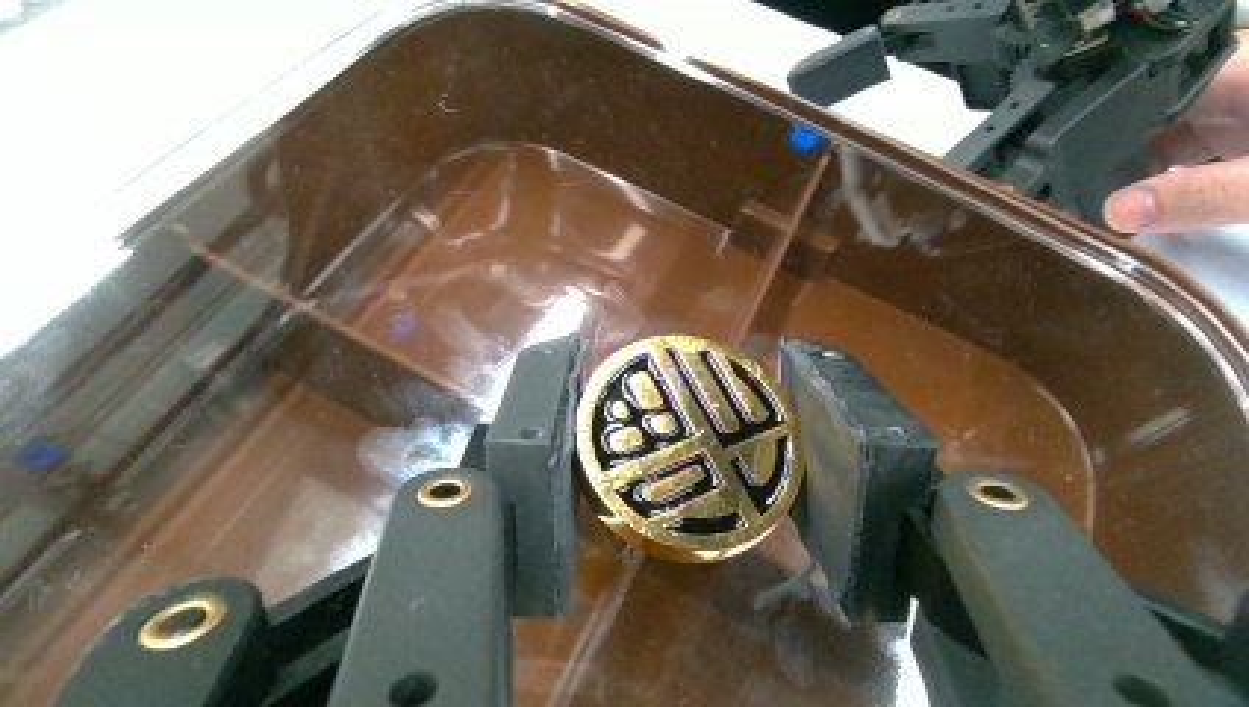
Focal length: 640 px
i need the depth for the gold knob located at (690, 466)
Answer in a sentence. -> From the viewpoint of this photo, the gold knob located at (690, 466) is 91 millimetres away.
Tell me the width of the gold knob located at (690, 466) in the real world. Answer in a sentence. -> The width of the gold knob located at (690, 466) is 31 millimetres.
